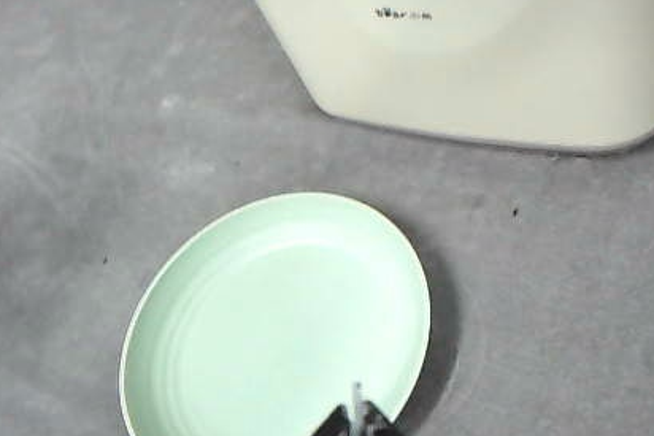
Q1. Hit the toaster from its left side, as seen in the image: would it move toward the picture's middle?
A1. no

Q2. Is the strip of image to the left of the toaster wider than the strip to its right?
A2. yes

